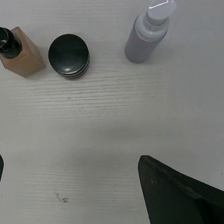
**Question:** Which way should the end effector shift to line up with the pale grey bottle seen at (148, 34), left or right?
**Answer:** It's right for the pale grey bottle seen at (148, 34).

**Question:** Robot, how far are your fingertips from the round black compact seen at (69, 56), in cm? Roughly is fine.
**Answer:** Something like 14cm.

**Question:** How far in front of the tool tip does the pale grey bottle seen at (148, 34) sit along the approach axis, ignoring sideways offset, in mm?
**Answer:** Roughly 107mm.

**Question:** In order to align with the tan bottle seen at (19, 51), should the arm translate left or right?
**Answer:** Left, as far as I can tell.

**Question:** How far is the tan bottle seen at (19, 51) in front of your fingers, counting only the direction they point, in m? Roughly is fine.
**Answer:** Looks like 0.11m.

